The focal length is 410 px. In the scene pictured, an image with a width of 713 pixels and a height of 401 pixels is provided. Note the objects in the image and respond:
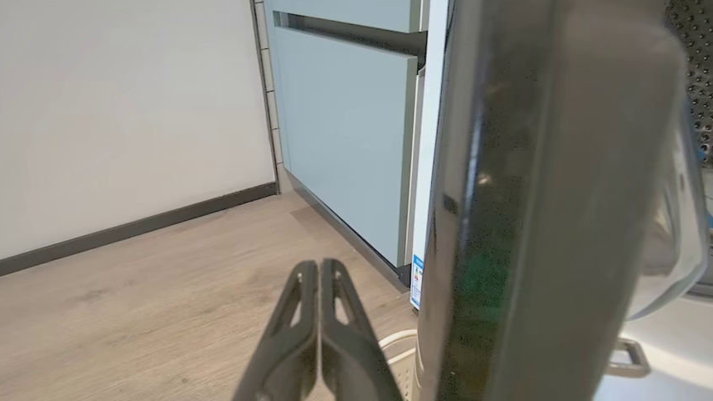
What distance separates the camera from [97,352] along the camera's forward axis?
2.392 feet

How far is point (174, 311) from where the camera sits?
2.734 ft

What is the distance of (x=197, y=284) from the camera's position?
3.003 feet

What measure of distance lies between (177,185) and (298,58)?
0.468 m

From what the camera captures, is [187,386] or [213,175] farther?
[213,175]

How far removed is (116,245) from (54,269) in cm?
15.5

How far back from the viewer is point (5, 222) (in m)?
0.877

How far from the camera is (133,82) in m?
0.915

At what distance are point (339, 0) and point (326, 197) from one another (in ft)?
1.503

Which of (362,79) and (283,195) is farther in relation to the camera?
(283,195)

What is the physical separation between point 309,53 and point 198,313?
1.958 feet

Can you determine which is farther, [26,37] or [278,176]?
[278,176]

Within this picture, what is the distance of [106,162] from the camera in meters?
0.957

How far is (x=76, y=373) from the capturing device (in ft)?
2.233

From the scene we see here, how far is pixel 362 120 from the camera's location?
2.498 feet

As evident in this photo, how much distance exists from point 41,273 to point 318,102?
806 millimetres

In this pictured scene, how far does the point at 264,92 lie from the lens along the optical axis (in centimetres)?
107.3

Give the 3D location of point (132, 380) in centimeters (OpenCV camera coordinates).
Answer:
(-39.6, 31.9, 67.3)

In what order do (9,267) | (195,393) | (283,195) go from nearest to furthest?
1. (195,393)
2. (9,267)
3. (283,195)

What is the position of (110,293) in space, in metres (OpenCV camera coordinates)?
(-0.570, 0.214, 0.889)

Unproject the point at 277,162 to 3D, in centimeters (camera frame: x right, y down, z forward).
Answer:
(-23.1, -10.8, 117.9)

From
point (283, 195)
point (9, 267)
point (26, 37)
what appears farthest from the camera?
point (283, 195)

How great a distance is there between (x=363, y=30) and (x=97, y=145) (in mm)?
686
